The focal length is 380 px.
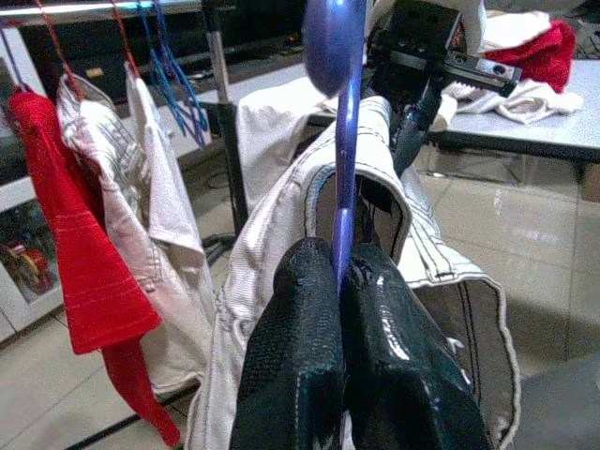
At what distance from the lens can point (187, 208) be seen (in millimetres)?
566

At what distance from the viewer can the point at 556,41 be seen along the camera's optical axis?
23.58 inches

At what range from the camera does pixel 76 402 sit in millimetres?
939

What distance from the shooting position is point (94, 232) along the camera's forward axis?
0.45m

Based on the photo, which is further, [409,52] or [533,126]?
[533,126]

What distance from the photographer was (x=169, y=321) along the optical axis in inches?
22.44

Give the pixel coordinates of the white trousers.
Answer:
(282,216)

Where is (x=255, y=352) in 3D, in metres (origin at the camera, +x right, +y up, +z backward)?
(-0.008, -0.022, -0.065)

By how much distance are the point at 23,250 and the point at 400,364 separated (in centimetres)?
128.9

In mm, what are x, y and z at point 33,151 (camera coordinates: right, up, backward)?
(-320, 88, -450)

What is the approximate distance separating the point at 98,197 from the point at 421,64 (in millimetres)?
435

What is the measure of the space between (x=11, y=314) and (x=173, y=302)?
30.01 inches

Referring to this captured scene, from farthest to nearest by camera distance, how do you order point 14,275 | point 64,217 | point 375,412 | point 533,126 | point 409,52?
point 14,275, point 533,126, point 64,217, point 409,52, point 375,412

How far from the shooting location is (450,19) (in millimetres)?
205

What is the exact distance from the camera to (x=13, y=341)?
1093 mm

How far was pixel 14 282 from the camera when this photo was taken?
40.94 inches

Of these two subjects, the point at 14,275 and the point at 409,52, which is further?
the point at 14,275

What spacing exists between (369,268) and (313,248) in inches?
0.50
